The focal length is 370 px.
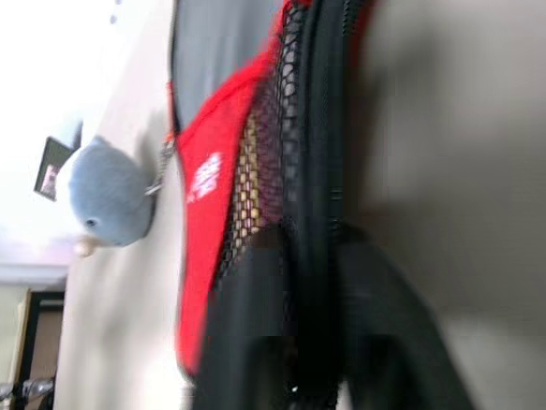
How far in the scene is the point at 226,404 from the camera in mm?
55

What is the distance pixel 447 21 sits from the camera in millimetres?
98

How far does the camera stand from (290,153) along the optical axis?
7.8cm

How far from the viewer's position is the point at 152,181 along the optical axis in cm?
34.9

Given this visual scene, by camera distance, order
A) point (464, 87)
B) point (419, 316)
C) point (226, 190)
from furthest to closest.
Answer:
point (226, 190), point (464, 87), point (419, 316)

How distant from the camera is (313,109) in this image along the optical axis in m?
0.08

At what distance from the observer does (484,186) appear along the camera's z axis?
0.09m

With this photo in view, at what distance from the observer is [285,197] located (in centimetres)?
7.9

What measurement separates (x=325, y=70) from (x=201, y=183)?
0.09 metres

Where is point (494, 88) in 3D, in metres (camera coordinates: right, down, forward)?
(0.052, -0.027, 0.088)

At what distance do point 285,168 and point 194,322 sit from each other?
0.10m

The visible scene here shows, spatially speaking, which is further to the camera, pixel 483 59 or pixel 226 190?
pixel 226 190

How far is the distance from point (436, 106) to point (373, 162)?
2.3 cm

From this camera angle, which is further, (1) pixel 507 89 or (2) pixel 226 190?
(2) pixel 226 190

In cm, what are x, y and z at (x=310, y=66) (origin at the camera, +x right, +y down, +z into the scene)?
(0.8, -3.0, 8.1)

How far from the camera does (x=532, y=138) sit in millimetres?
82

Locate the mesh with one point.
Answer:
[246,187]

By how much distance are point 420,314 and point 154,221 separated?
0.30 meters
